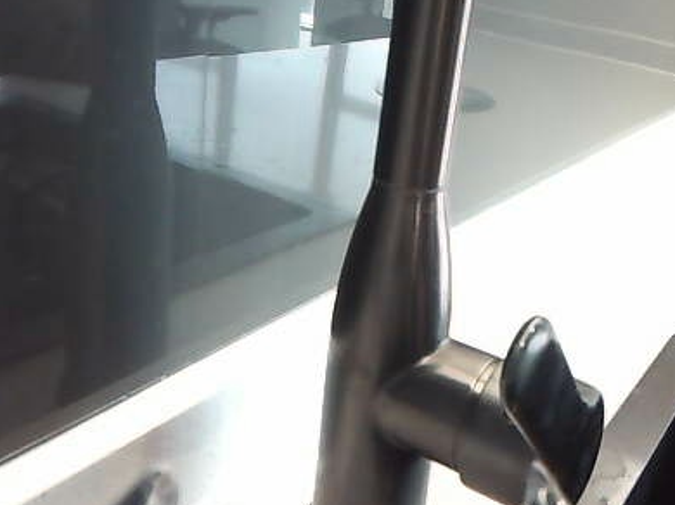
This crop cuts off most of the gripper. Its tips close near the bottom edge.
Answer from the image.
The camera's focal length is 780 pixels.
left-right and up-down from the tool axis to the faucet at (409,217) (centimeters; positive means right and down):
0.3, 4.9
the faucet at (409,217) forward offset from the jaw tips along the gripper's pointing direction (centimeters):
14.7
